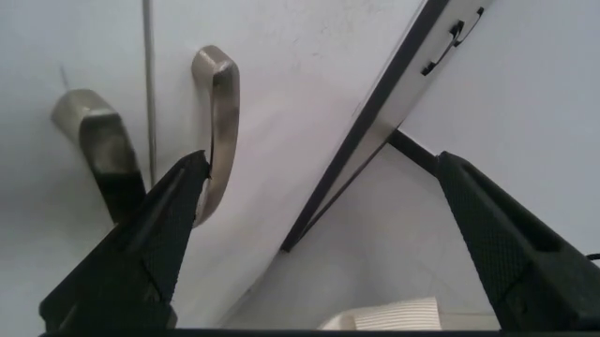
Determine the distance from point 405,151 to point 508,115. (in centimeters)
32.1

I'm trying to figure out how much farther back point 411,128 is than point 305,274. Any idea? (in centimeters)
29.1

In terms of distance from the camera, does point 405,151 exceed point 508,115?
yes

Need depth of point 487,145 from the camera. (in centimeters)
93.4

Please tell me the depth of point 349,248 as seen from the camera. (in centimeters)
79.7

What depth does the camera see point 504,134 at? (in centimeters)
89.6

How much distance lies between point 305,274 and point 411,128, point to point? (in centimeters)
61.9

